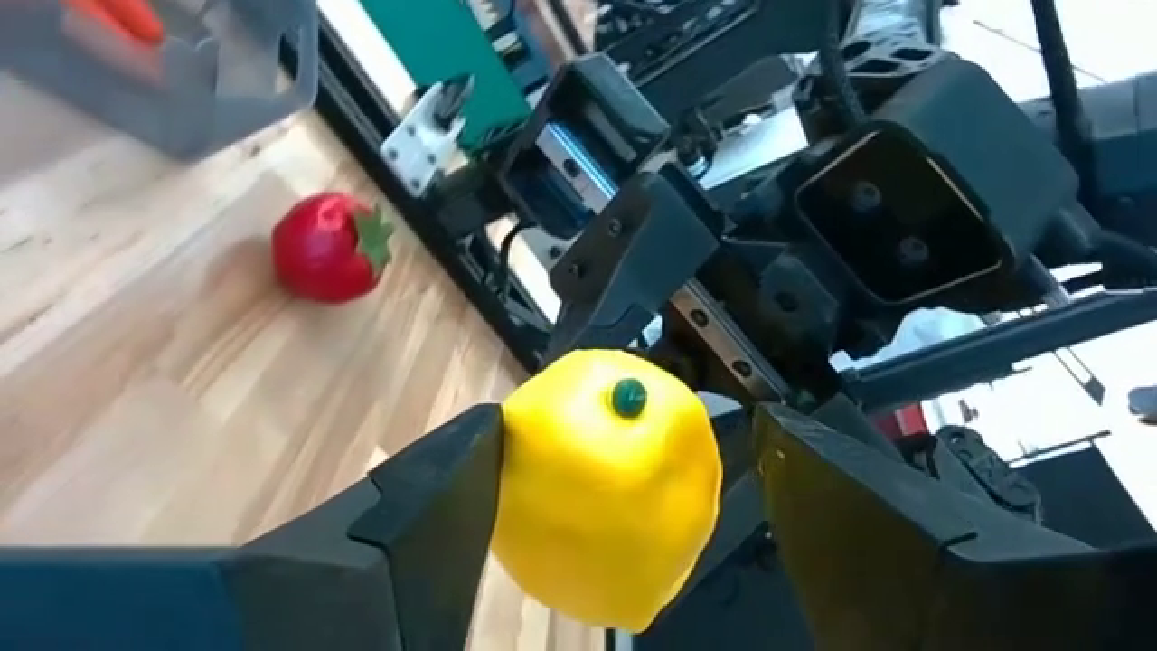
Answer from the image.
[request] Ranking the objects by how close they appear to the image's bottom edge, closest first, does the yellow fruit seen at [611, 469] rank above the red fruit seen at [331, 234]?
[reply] Yes.
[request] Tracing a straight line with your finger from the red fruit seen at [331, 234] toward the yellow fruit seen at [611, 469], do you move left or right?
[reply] Right.
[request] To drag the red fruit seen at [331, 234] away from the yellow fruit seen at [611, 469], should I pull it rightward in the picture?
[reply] No.
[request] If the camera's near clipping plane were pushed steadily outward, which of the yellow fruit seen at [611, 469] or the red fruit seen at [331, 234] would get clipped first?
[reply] The yellow fruit.
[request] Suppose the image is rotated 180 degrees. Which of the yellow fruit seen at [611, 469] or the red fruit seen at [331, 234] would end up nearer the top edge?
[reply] The yellow fruit.
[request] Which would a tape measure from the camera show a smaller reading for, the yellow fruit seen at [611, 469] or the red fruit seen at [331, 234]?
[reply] The yellow fruit.
